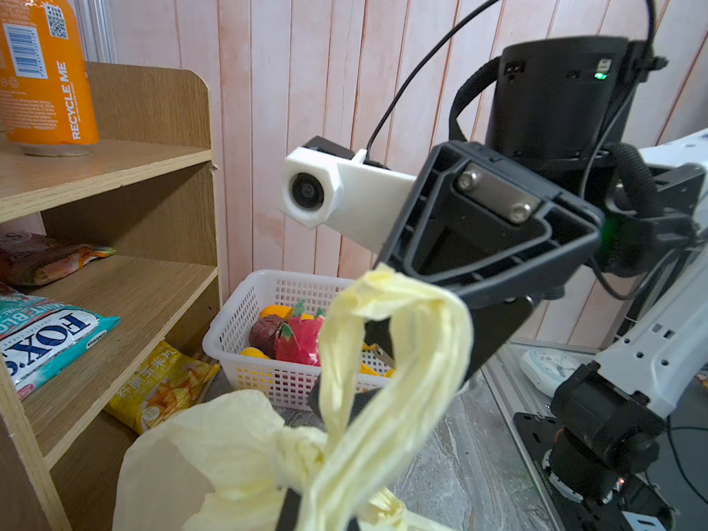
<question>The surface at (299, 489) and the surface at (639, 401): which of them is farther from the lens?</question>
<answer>the surface at (639, 401)</answer>
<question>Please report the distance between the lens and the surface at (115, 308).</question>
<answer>333 millimetres</answer>
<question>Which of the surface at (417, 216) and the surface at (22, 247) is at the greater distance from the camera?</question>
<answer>the surface at (22, 247)</answer>
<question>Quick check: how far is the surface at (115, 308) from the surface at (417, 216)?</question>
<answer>362 millimetres</answer>
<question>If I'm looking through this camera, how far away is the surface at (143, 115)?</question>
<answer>385 millimetres</answer>
